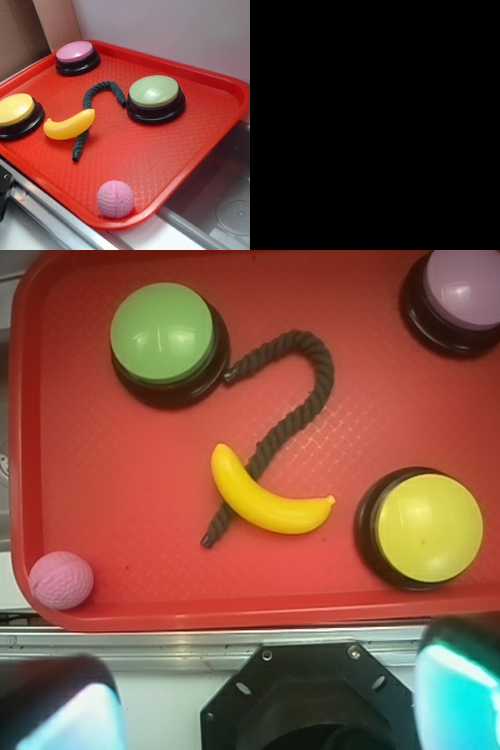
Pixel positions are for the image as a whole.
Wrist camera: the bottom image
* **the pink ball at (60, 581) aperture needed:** 0.04 metres.
